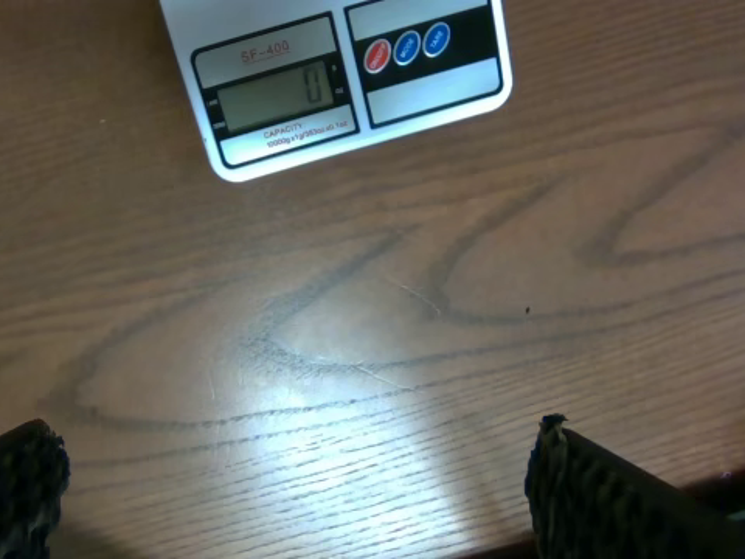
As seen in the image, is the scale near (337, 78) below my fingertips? No.
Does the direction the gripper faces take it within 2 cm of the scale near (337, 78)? No.
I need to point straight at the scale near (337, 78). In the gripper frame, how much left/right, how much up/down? Move the gripper 0.017 m right and 0.053 m up.
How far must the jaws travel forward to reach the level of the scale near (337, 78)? Still 0.182 m.
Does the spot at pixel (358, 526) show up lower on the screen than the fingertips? Yes.
